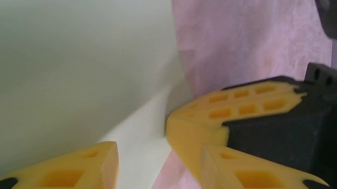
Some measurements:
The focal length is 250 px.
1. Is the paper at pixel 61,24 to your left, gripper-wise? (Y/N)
Y
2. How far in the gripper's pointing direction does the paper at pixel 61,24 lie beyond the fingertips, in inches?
0.4in
